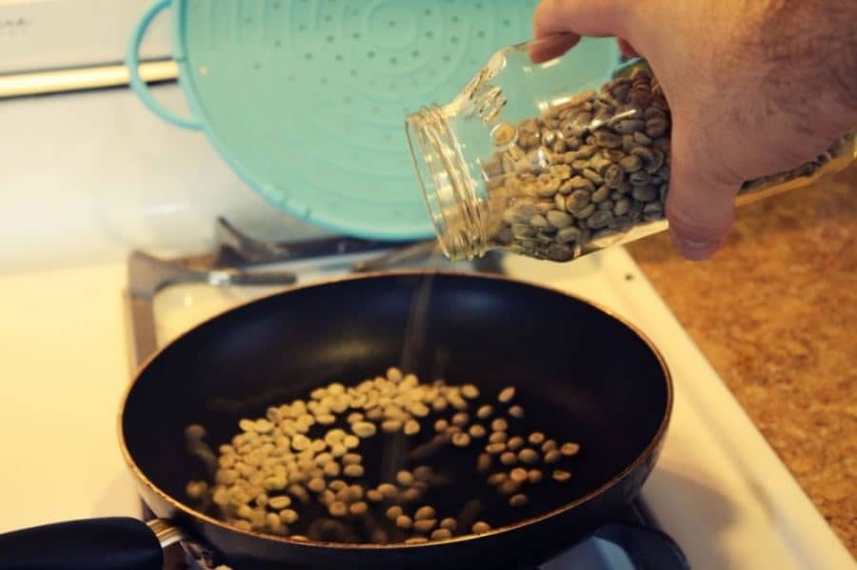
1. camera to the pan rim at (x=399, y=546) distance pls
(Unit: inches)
25.4 in
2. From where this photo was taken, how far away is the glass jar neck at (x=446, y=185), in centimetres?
70.6 cm
